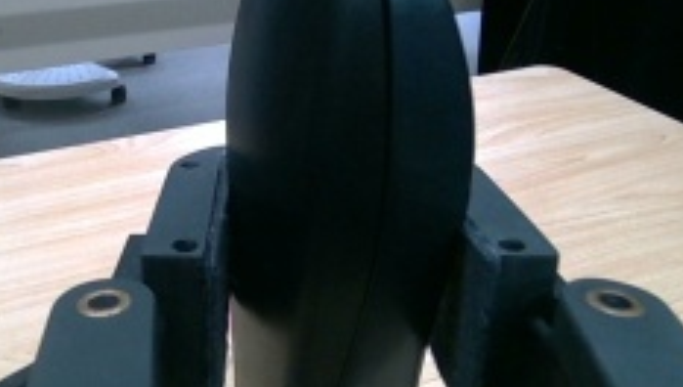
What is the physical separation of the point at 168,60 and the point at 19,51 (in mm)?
936

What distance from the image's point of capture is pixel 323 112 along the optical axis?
76mm

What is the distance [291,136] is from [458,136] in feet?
0.067

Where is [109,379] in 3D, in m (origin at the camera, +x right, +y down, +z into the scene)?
(-0.022, 0.017, 0.057)

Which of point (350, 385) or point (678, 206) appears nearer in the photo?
point (350, 385)

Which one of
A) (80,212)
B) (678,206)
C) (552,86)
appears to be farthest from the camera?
(552,86)

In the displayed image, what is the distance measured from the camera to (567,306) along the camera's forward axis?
0.075 m

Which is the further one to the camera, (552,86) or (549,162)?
(552,86)

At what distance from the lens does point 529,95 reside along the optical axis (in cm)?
67.9

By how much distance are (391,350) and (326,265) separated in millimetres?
15

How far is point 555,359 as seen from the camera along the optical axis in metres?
0.076

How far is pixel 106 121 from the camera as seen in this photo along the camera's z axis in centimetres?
184.6

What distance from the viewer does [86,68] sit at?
1.921m

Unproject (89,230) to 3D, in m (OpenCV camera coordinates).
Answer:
(-0.179, 0.026, 0.434)

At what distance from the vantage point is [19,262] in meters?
0.398

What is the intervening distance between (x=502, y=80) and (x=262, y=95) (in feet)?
2.171

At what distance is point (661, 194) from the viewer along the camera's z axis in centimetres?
52.7

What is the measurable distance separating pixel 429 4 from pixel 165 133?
0.515 meters

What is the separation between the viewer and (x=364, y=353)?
0.277ft

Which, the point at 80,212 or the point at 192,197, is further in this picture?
the point at 80,212

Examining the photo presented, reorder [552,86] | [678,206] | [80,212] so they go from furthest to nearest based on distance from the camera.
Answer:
[552,86] → [678,206] → [80,212]

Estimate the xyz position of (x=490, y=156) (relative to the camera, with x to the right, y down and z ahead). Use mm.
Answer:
(124, -32, 563)

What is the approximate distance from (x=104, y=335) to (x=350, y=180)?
3.3 centimetres
